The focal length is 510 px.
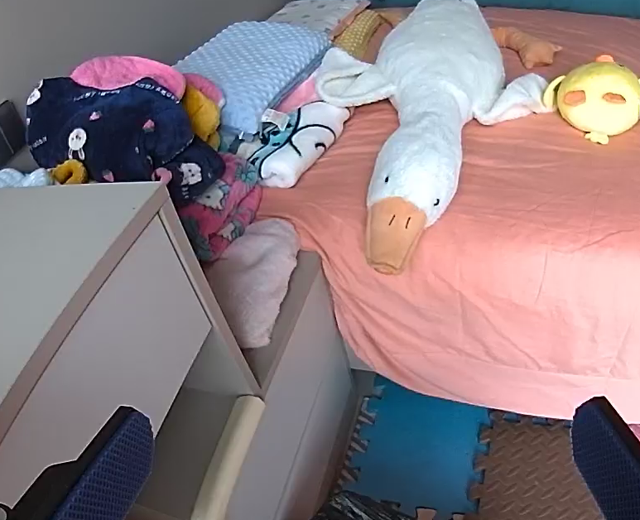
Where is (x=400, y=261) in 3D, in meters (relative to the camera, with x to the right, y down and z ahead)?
(0.114, 0.002, 0.718)

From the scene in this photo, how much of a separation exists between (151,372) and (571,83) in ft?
2.920

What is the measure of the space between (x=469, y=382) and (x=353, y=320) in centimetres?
25.2

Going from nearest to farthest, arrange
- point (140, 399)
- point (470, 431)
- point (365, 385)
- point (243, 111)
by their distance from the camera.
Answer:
point (140, 399) < point (243, 111) < point (470, 431) < point (365, 385)

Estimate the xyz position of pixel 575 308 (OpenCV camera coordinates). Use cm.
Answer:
(39.4, 7.5, 71.5)

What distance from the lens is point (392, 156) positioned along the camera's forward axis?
756 millimetres

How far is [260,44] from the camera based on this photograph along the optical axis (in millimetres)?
1043

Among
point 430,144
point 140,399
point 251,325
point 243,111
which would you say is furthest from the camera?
point 243,111

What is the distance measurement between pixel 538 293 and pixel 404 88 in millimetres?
459

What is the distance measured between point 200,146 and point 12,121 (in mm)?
366

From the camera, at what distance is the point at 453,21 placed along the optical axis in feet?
3.279

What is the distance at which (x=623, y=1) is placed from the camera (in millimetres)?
1350

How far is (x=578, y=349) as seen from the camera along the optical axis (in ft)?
2.498

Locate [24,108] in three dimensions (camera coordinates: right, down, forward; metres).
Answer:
(-0.524, -0.263, 0.760)

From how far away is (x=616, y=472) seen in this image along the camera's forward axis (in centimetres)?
8.1

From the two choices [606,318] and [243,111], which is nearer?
[606,318]

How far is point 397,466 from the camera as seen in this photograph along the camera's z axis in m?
0.949

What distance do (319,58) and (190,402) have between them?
0.794 m

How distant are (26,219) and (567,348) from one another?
31.17 inches

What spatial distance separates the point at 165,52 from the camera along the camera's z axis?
1113mm

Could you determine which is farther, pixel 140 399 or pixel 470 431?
pixel 470 431

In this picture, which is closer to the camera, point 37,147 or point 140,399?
point 140,399

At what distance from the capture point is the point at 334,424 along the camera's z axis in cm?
94.3
